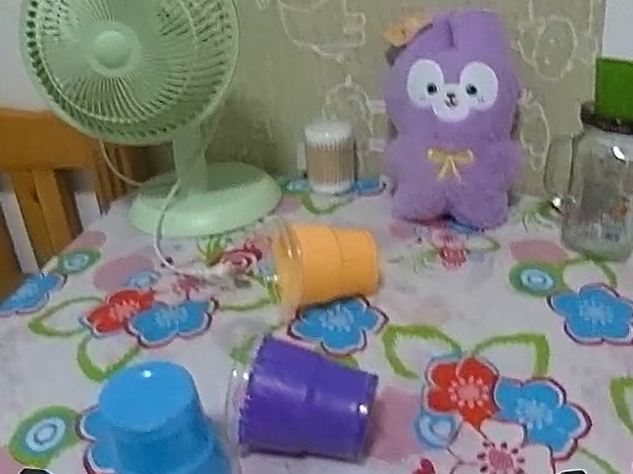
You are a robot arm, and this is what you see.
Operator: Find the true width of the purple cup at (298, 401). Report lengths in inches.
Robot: 3.1 in
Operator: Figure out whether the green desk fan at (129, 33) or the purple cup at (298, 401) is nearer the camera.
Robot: the purple cup
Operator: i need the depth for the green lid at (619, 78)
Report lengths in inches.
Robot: 17.7 in
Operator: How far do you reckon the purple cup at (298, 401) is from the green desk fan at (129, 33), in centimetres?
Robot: 35.0 cm
